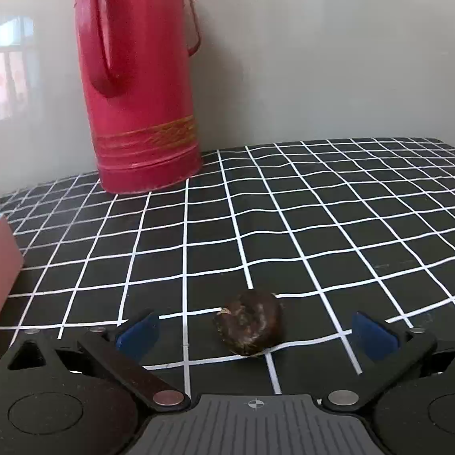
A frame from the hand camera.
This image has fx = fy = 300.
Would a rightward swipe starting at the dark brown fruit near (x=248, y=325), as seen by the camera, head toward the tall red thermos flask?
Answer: no
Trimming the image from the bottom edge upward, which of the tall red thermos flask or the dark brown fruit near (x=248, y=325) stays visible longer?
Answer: the tall red thermos flask
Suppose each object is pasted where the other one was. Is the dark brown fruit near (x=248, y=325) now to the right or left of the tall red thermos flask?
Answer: left
